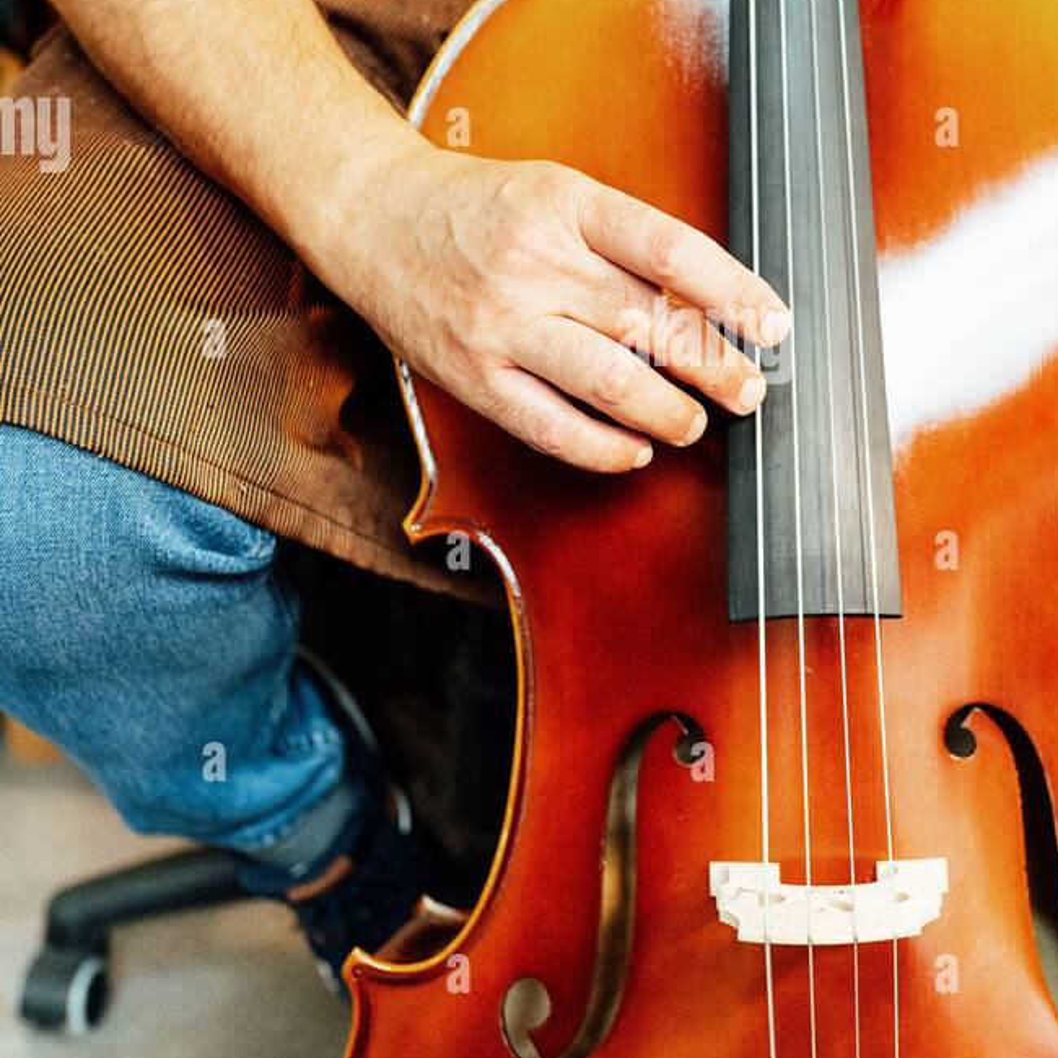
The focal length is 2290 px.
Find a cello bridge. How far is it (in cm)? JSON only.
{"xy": [830, 904], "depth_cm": 89.4}
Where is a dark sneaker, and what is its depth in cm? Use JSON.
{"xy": [365, 892], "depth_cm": 135.2}
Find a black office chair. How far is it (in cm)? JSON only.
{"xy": [417, 734], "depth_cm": 141.7}
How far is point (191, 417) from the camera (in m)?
1.031
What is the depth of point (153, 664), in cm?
109.8
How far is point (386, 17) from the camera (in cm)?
117.3
